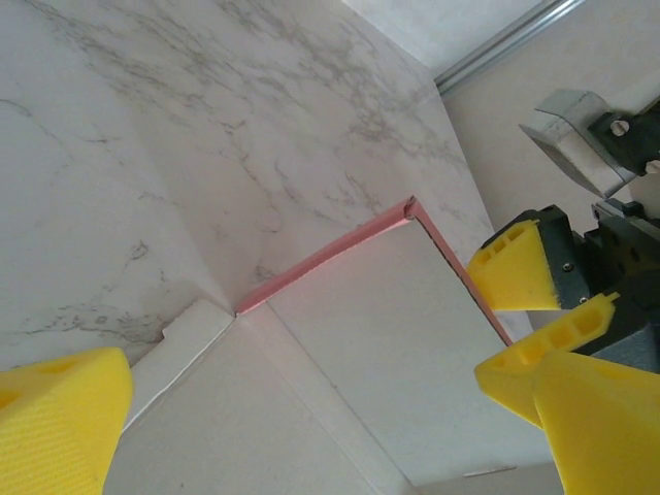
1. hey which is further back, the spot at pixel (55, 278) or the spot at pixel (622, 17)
the spot at pixel (622, 17)
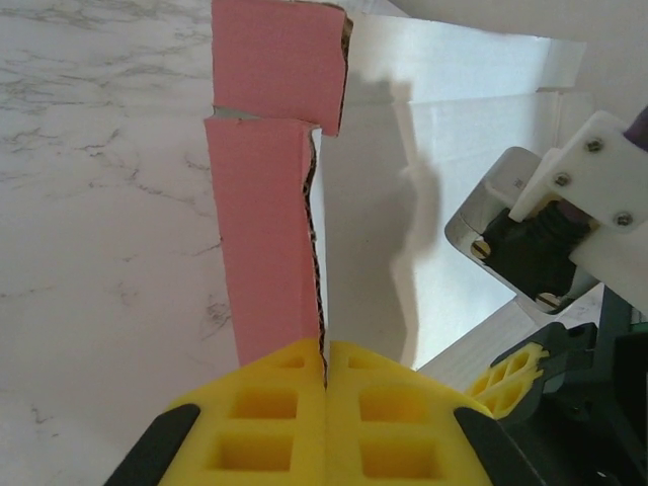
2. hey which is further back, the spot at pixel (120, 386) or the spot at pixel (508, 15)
the spot at pixel (508, 15)
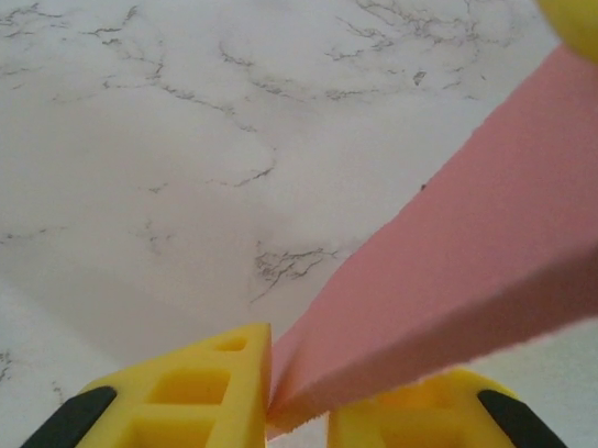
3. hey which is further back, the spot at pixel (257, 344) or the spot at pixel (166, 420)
the spot at pixel (257, 344)
